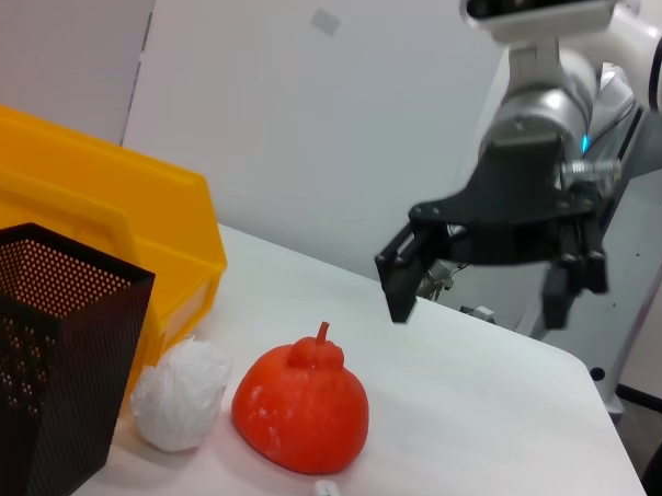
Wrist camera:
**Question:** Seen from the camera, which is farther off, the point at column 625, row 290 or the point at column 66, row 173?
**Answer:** the point at column 625, row 290

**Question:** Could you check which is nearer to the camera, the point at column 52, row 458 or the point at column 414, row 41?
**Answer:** the point at column 52, row 458

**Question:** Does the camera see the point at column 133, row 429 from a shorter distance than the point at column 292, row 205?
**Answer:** yep

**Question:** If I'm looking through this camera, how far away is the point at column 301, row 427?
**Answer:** ~38.3 centimeters

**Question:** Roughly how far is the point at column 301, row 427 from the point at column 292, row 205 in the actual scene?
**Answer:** ~46.9 centimeters

